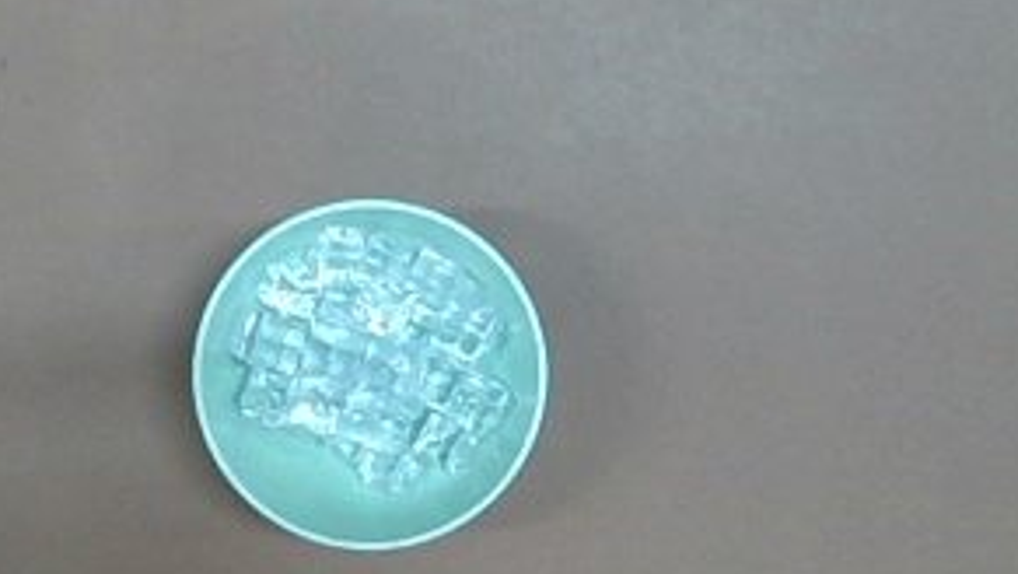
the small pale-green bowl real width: 5.4 in.
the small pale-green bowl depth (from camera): 21.5 in.
